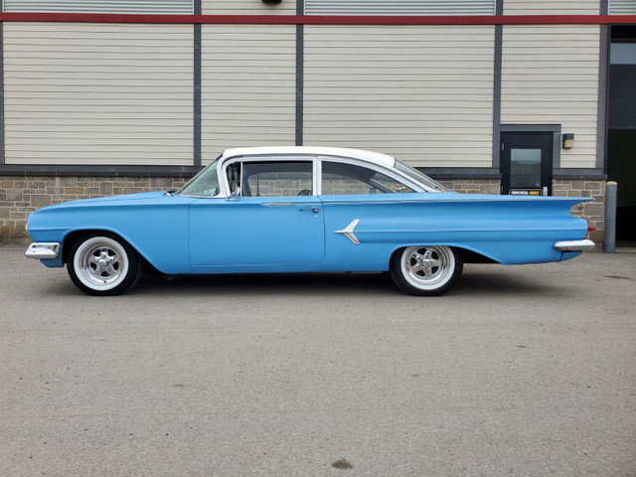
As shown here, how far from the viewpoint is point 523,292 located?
260 inches

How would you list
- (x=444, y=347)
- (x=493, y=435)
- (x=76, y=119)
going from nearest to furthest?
(x=493, y=435), (x=444, y=347), (x=76, y=119)

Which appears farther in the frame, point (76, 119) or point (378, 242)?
point (76, 119)

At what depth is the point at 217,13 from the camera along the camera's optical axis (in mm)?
12117

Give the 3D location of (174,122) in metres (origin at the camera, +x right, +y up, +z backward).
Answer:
(-2.75, 2.22, -12.23)

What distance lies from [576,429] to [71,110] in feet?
37.9

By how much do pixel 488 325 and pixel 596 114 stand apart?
346 inches

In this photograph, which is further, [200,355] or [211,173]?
[211,173]

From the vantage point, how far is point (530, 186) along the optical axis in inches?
489

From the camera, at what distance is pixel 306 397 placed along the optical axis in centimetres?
334

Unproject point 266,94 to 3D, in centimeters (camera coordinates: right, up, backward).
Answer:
(-98, 276, -1224)

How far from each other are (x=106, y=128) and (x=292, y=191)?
7.15 meters

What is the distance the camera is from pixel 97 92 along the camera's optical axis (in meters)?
12.2

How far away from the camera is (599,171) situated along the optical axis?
12.3 m

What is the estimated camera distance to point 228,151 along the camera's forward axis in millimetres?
6496

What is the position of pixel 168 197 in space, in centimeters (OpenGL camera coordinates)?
(-151, 42, -642)

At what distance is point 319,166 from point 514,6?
775cm

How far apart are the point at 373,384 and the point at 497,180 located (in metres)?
9.48

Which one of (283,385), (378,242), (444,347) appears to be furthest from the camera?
(378,242)

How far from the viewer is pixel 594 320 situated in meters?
5.25

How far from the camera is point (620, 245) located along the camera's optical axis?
13.1 m

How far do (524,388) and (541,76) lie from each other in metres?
10.0

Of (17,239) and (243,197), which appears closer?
(243,197)
